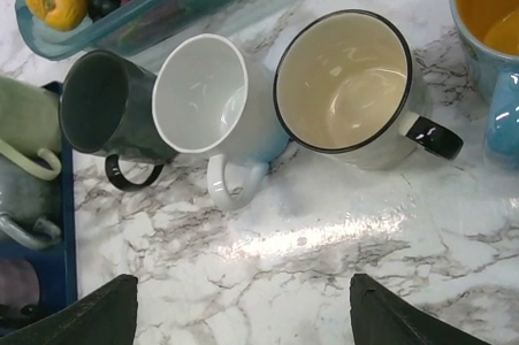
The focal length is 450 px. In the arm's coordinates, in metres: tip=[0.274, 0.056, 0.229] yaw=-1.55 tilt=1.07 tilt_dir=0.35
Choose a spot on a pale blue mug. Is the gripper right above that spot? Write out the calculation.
Pale blue mug: pixel (517, 84)
Where the gripper would land: (402, 275)
Gap right in the picture ~ 0.083 m
Gap up in the picture ~ 0.089 m
Picture right, in the arm's axes = (cos(yaw), sin(yaw)) = (cos(-1.55), sin(-1.55)) = (0.021, -1.000)
Picture up, in the arm's axes = (-sin(yaw), cos(yaw)) = (1.000, 0.021)
Move = gap right * picture right + gap up * picture up = 0.083 * (0.021, -1.000) + 0.089 * (1.000, 0.021) = (0.091, -0.081) m
Target = tip + move = (0.274, 0.056) + (0.091, -0.081) = (0.365, -0.025) m
Distance to move = sqrt(0.091**2 + (-0.081)**2) = 0.122 m
Lined up (within 0.02 m)? 0.122 >= 0.02, so no
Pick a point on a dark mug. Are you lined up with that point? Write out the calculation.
Dark mug: pixel (105, 113)
Where the gripper would land: (402, 275)
Gap right in the picture ~ -0.250 m
Gap up in the picture ~ 0.153 m
Picture right, in the arm's axes = (cos(yaw), sin(yaw)) = (cos(-1.55), sin(-1.55)) = (0.021, -1.000)
Picture up, in the arm's axes = (-sin(yaw), cos(yaw)) = (1.000, 0.021)
Move = gap right * picture right + gap up * picture up = -0.250 * (0.021, -1.000) + 0.153 * (1.000, 0.021) = (0.148, 0.253) m
Target = tip + move = (0.274, 0.056) + (0.148, 0.253) = (0.422, 0.309) m
Distance to move = sqrt(0.148**2 + 0.253**2) = 0.293 m
Lined up (within 0.02 m)? 0.293 >= 0.02, so no
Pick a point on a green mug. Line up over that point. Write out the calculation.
Green mug: pixel (6, 115)
Where the gripper would land: (402, 275)
Gap right in the picture ~ -0.383 m
Gap up in the picture ~ 0.172 m
Picture right, in the arm's axes = (cos(yaw), sin(yaw)) = (cos(-1.55), sin(-1.55)) = (0.021, -1.000)
Picture up, in the arm's axes = (-sin(yaw), cos(yaw)) = (1.000, 0.021)
Move = gap right * picture right + gap up * picture up = -0.383 * (0.021, -1.000) + 0.172 * (1.000, 0.021) = (0.164, 0.387) m
Target = tip + move = (0.274, 0.056) + (0.164, 0.387) = (0.438, 0.443) m
Distance to move = sqrt(0.164**2 + 0.387**2) = 0.420 m
Lined up before the move (within 0.02 m)? 0.420 >= 0.02, so no
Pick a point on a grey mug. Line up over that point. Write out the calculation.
Grey mug: pixel (6, 204)
Where the gripper would land: (402, 275)
Gap right in the picture ~ -0.385 m
Gap up in the picture ~ 0.078 m
Picture right, in the arm's axes = (cos(yaw), sin(yaw)) = (cos(-1.55), sin(-1.55)) = (0.021, -1.000)
Picture up, in the arm's axes = (-sin(yaw), cos(yaw)) = (1.000, 0.021)
Move = gap right * picture right + gap up * picture up = -0.385 * (0.021, -1.000) + 0.078 * (1.000, 0.021) = (0.070, 0.387) m
Target = tip + move = (0.274, 0.056) + (0.070, 0.387) = (0.344, 0.443) m
Distance to move = sqrt(0.070**2 + 0.387**2) = 0.393 m
Lined up before the move (within 0.02 m)? 0.393 >= 0.02, so no
